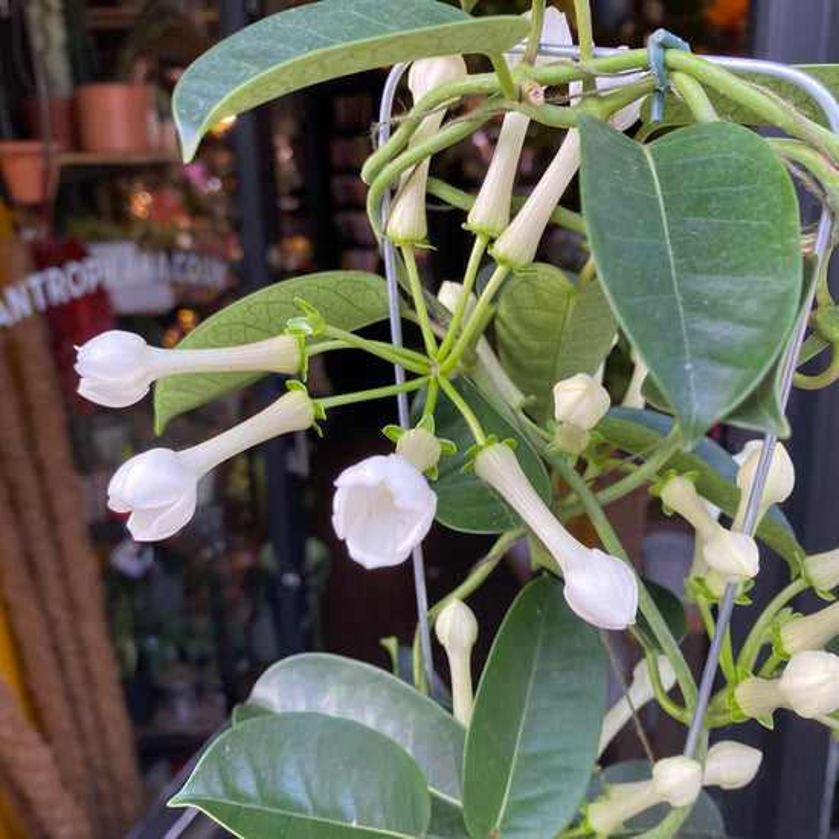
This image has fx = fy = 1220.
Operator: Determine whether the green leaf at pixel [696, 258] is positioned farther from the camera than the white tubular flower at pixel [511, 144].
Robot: No
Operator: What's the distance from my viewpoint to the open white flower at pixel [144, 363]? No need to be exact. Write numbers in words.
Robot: Two hundred eighty-nine millimetres
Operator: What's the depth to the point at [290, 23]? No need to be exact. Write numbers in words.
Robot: Two hundred fifty-eight millimetres
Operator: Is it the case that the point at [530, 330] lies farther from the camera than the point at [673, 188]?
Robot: Yes
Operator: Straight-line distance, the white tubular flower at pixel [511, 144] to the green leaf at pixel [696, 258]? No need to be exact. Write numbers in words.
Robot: Ninety millimetres
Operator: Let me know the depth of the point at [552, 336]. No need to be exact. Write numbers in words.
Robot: Three hundred sixty millimetres
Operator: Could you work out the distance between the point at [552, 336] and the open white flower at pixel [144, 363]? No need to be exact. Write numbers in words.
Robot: One hundred twenty-seven millimetres
